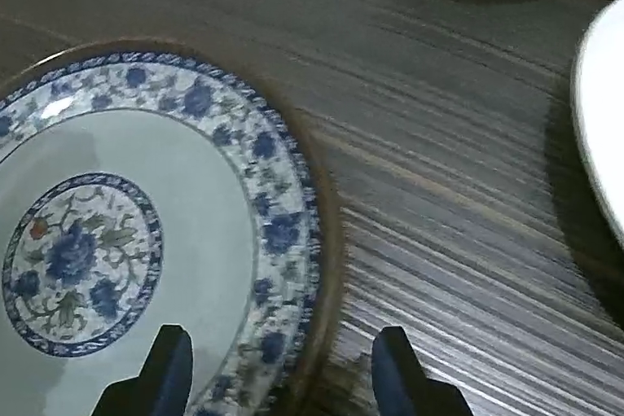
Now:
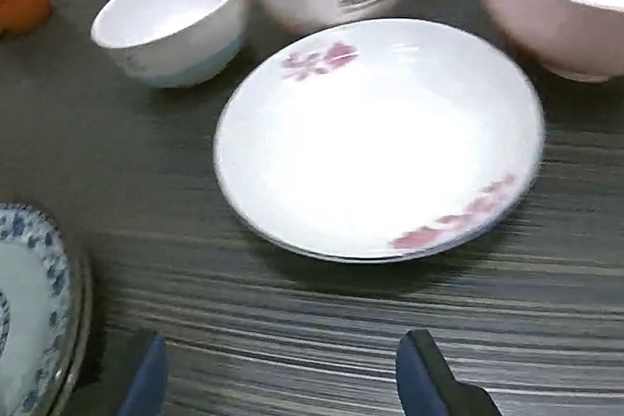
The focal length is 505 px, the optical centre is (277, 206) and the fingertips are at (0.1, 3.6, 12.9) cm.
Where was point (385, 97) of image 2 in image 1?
out of view
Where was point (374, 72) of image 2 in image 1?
out of view
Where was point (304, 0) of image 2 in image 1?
out of view
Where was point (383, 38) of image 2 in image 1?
out of view
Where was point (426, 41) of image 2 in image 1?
out of view
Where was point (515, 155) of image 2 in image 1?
out of view
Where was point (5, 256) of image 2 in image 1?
[163, 140]
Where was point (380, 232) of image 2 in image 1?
out of view
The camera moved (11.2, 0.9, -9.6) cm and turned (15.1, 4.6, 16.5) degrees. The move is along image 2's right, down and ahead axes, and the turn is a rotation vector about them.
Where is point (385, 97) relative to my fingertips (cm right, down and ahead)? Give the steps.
In image 1: out of view, so can't triangulate
Depth: about 27.7 cm
Right of the camera: about 6.1 cm
Down from the camera: about -6.2 cm
Offset = (right, down, depth) - fingertips = (6.1, -6.2, 27.7) - (0.1, 3.6, 12.9) = (6.0, -9.8, 14.8) cm
If I closed now, would that point be between the fingertips? no
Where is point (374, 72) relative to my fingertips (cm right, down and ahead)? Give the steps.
In image 1: out of view, so can't triangulate
Depth: about 28.7 cm
Right of the camera: about 5.7 cm
Down from the camera: about -8.0 cm
Offset = (right, down, depth) - fingertips = (5.7, -8.0, 28.7) - (0.1, 3.6, 12.9) = (5.6, -11.6, 15.8) cm
If I closed now, would that point be between the fingertips? no
